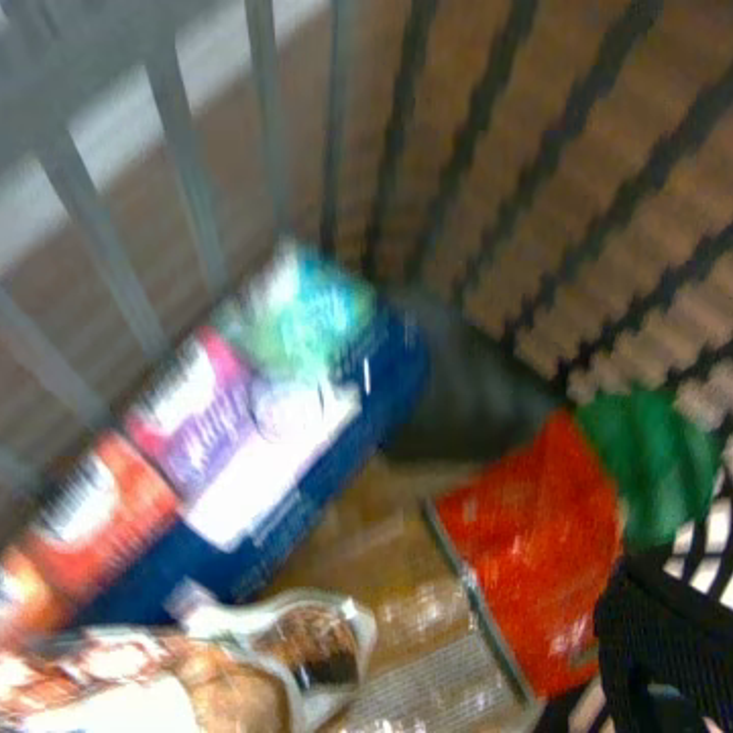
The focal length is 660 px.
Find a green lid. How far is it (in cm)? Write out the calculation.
Position in the image: (660, 455)
Edge pixels: (631, 391), (682, 522)
Size in pixels = sqrt((682 - 631)^2 + (522 - 391)^2) = 141 px
Physical size: about 5.9 cm
Depth = focal length * physical size / size in pixels = 660 * 5.9 / 141 = 27.6 cm
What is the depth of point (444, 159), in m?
0.29
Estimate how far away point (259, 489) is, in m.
0.24
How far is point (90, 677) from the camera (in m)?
0.21
